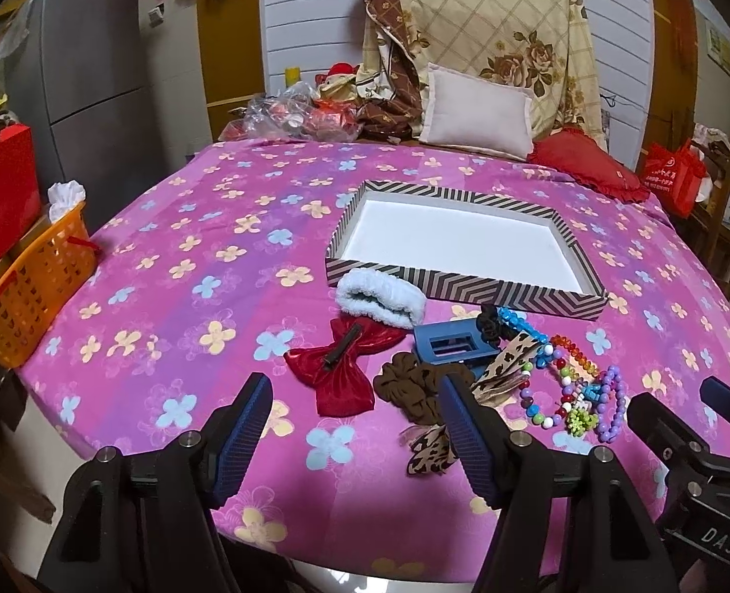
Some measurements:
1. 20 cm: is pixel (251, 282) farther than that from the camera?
Yes
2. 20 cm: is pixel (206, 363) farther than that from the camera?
Yes
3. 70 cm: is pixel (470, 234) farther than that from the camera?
No
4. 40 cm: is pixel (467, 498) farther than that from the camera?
No
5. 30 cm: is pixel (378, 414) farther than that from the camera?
No
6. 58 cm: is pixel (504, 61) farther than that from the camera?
Yes
